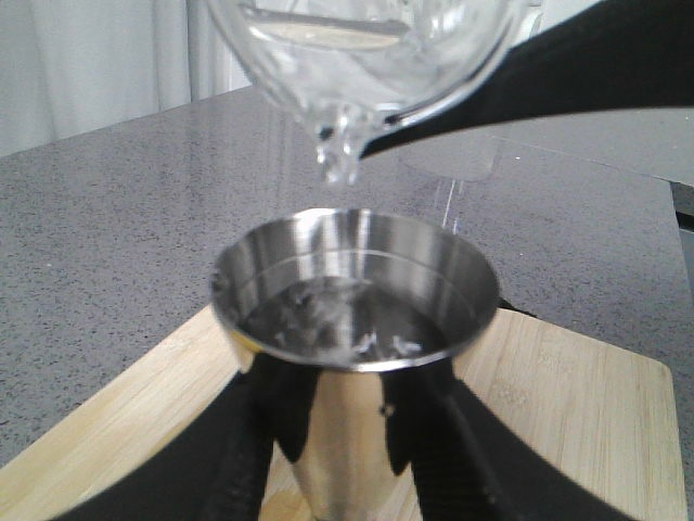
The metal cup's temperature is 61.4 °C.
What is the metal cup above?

The metal cup is above a light wooden board.

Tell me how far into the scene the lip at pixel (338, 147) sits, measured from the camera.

The lip at pixel (338, 147) sits about 3.4 inches away.

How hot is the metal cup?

61.4 °C

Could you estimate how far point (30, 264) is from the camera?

Approximately 14.9 inches.

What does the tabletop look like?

The tabletop is grey with a fine speckled pattern.

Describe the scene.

Dark gripper fingers are around a shiny metal cup over a light wooden board. A clear, rounded vessel with a small tip hangs just above the cup, with another dark arm beside it. A speckled grey surface and a pale curtain-like backdrop are behind them.

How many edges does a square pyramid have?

Eight edges

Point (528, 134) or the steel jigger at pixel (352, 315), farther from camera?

Point (528, 134) is further away.

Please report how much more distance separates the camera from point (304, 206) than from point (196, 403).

9.9 inches.

